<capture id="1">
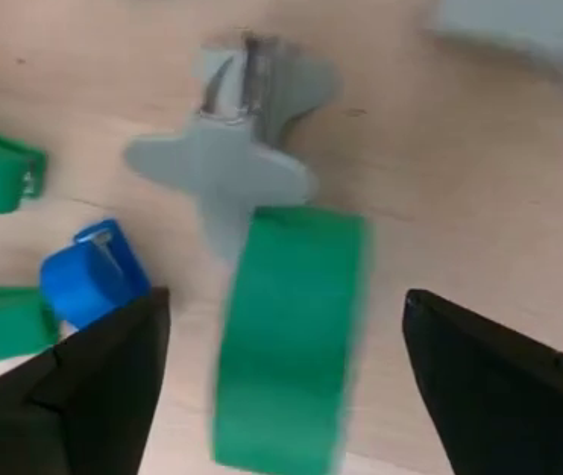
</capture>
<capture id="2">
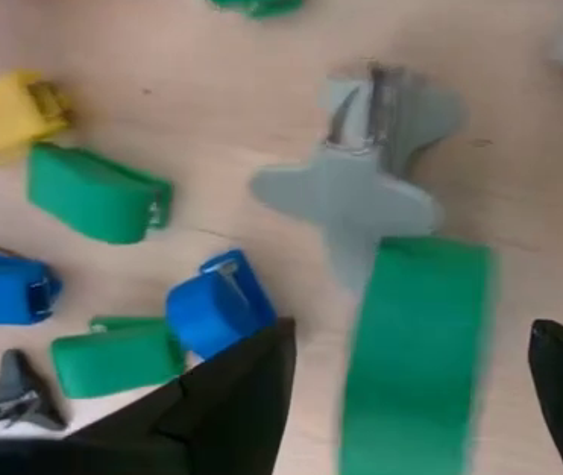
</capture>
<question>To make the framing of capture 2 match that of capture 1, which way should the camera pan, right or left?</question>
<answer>right</answer>
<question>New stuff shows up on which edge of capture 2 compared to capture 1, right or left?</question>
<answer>left</answer>
